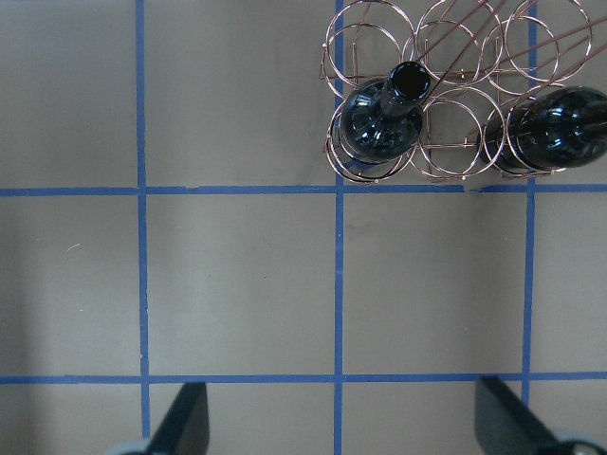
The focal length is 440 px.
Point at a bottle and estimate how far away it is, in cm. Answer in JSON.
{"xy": [380, 123], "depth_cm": 35.9}
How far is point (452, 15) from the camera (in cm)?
53.7
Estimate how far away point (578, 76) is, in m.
0.541
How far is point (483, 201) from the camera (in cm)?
54.5
